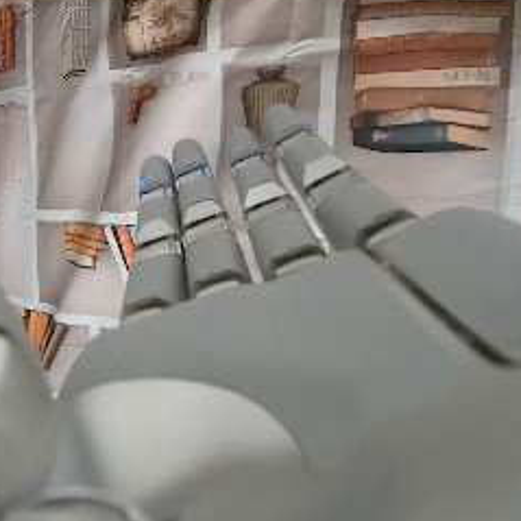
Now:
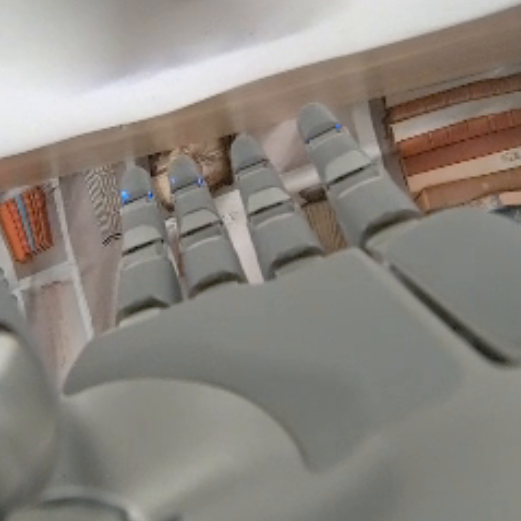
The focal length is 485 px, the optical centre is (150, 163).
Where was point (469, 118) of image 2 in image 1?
[428, 32]
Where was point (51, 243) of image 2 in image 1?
[13, 65]
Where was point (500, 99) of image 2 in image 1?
[462, 19]
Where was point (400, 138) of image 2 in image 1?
[361, 36]
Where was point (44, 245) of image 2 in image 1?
[7, 66]
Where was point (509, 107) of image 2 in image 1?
[466, 30]
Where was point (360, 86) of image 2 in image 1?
out of view
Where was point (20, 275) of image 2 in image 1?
out of view
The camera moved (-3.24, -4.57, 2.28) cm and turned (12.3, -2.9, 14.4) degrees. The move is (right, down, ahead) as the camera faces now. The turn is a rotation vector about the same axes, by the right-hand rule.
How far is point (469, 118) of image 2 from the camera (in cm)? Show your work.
Match in image 1: (428, 32)
Lens distortion: small, but non-square pixels can throw off triangulation
Depth by eye: about 47.3 cm
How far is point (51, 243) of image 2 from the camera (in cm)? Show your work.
Match in image 1: (13, 65)
Lens distortion: small, but non-square pixels can throw off triangulation
Depth by eye: about 90.3 cm
